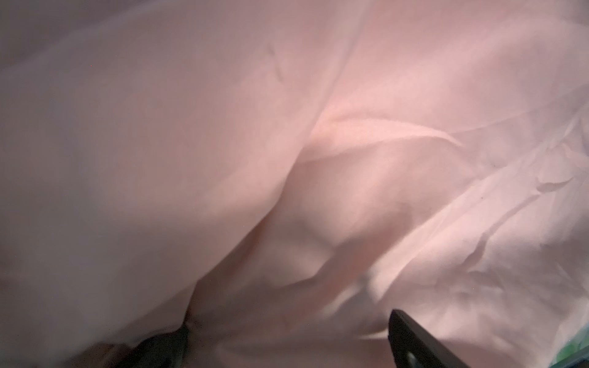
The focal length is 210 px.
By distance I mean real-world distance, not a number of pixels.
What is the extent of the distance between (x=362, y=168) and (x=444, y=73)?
5.6cm

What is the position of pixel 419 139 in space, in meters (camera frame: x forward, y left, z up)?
(0.097, -0.062, 0.026)

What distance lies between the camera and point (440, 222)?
106mm

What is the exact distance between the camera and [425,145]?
3.86 inches

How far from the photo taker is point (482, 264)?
12.0 cm

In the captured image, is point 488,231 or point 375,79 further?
point 488,231

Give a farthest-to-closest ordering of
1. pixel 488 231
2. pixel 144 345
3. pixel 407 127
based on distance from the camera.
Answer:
pixel 488 231
pixel 407 127
pixel 144 345

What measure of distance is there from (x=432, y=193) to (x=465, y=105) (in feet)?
0.141

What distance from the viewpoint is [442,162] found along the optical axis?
0.101 m

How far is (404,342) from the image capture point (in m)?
0.079

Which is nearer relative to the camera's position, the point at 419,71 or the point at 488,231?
the point at 419,71

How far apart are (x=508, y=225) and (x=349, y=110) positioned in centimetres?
11.8

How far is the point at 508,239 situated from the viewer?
0.120 meters

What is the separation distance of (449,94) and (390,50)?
0.038m

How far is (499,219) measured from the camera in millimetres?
118

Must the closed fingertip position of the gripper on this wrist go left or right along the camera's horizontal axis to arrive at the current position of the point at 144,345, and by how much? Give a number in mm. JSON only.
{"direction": "left", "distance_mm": 49}

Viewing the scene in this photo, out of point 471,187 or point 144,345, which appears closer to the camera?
point 144,345

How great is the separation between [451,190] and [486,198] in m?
0.028

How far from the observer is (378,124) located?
0.090m

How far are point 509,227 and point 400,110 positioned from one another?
98 mm

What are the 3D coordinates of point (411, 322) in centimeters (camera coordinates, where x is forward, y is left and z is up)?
(8.1, -4.9, -4.5)

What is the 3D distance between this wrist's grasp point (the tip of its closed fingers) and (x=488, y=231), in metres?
0.123

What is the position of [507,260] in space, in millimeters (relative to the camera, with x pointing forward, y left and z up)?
(122, -131, -33)

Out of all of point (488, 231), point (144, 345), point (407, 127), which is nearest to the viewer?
point (144, 345)

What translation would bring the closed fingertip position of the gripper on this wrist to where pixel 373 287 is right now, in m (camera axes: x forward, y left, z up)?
(0.009, -0.044, 0.010)

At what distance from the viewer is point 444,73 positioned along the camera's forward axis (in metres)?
0.095
